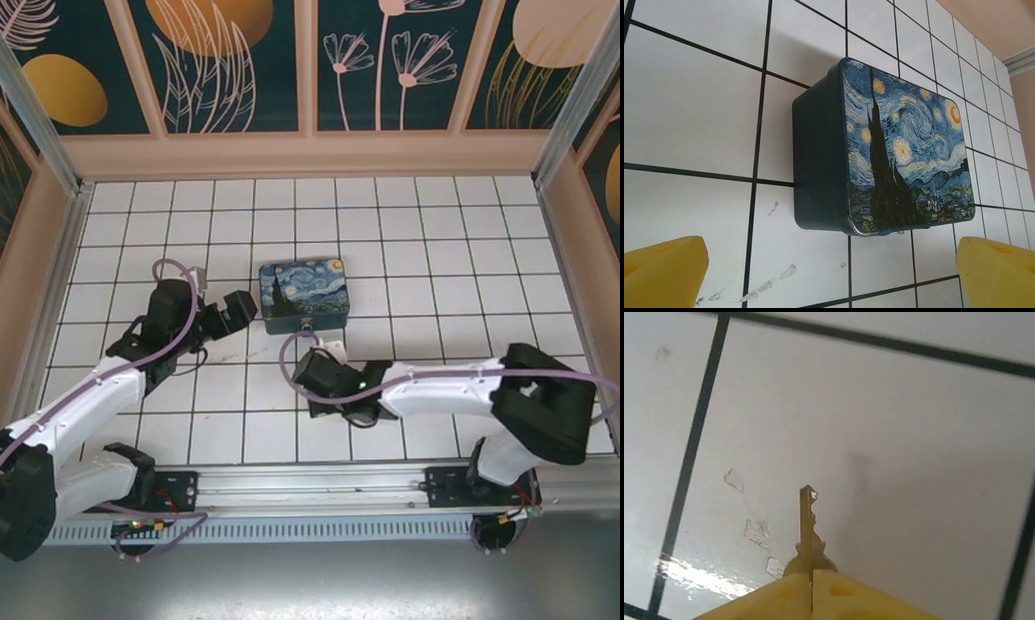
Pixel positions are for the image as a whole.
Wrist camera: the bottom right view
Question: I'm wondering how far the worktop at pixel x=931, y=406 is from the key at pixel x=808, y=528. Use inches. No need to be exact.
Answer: roughly 2 in

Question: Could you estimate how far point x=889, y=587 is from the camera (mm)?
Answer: roughly 113 mm

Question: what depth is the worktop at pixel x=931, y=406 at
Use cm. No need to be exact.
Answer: roughly 11 cm

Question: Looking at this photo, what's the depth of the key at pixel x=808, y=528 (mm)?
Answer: roughly 115 mm

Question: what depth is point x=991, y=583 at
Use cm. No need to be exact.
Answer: roughly 11 cm

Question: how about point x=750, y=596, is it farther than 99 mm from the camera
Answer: no

